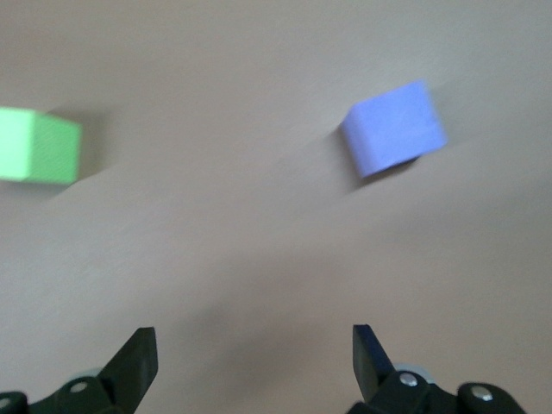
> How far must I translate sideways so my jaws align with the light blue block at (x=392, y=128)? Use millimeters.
right 105 millimeters
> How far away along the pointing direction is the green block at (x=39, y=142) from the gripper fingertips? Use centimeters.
~15.8 centimeters
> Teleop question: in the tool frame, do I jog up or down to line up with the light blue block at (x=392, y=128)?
up
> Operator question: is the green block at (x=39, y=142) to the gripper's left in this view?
yes
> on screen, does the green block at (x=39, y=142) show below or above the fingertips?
above
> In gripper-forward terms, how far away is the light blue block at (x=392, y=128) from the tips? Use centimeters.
~12.1 centimeters
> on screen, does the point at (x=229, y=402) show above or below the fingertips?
below
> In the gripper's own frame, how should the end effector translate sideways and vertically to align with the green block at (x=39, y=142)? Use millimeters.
left 210 millimeters, up 103 millimeters
